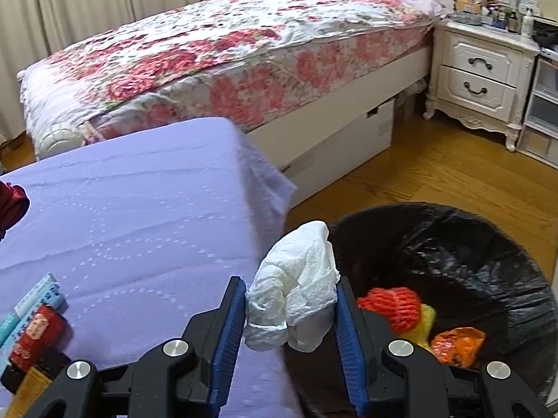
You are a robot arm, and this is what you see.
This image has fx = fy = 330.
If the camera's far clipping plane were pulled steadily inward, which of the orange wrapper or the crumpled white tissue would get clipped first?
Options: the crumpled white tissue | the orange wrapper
the orange wrapper
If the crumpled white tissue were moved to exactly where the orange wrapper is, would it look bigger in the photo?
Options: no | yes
no
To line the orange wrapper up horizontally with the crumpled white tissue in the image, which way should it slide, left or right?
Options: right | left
left
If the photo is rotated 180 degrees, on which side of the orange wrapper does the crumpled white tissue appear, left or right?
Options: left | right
right
